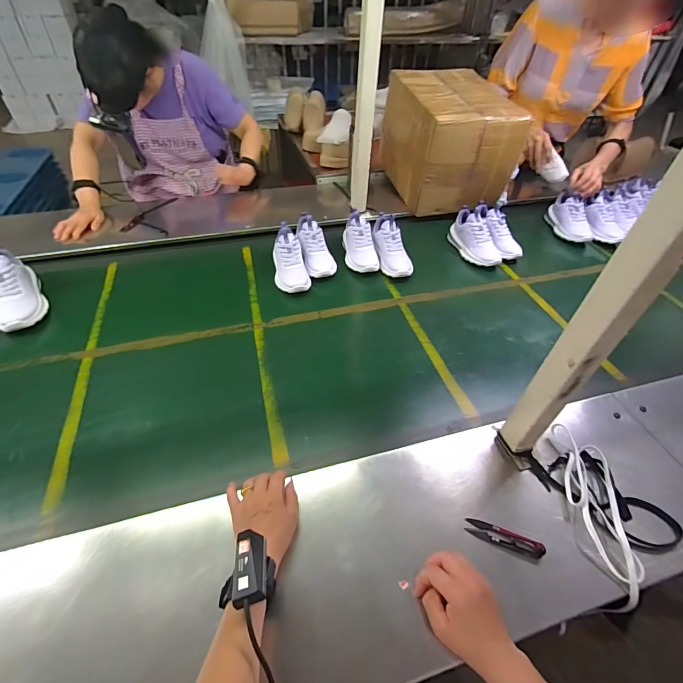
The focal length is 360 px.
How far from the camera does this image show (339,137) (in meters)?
1.25

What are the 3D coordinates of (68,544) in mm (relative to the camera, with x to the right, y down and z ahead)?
(-365, 272, 485)

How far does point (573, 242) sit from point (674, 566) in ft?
2.96

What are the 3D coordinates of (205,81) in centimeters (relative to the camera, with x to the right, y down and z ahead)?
(-42.1, -80.3, 112.1)

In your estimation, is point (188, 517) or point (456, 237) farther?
point (456, 237)

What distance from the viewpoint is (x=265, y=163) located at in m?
2.35

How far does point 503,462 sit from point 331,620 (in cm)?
34.3

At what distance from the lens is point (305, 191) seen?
1.40 metres

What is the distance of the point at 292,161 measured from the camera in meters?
1.88

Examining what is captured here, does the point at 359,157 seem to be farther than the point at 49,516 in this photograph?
Yes

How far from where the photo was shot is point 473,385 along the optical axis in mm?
712

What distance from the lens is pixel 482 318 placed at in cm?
87.3

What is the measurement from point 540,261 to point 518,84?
0.55m

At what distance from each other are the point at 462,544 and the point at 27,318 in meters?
0.94

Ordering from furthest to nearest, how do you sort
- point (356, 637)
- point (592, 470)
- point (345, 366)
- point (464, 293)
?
point (464, 293), point (345, 366), point (592, 470), point (356, 637)

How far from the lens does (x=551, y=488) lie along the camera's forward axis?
1.804ft

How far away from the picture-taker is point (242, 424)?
653 millimetres

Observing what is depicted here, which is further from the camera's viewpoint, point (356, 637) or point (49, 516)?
point (49, 516)

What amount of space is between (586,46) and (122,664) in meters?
1.59

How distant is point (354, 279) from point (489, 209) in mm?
454

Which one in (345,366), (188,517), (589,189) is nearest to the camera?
(188,517)

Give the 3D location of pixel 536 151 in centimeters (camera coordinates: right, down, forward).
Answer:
(57.8, -56.1, 107.5)

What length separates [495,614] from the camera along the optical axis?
0.41 m
